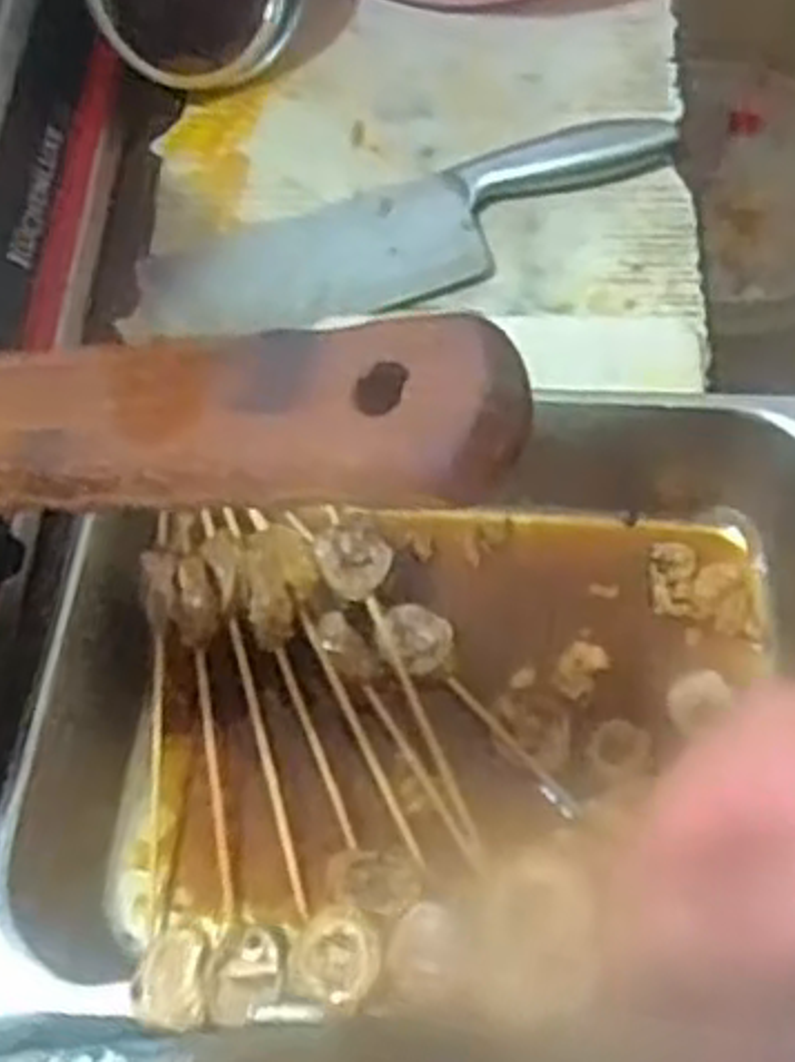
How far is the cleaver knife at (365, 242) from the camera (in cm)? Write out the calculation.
Edge pixels: (119, 327), (673, 159)
Actual span parallel to the image plane ≈ 30.7 cm
Apparent span = √((673 − 119)² + (327 − 159)²) = 579 px
Focal length ≈ 1320 px
Depth = focal length × actual span / apparent span = 1320 × 30.7 / 579 = 70.0 cm
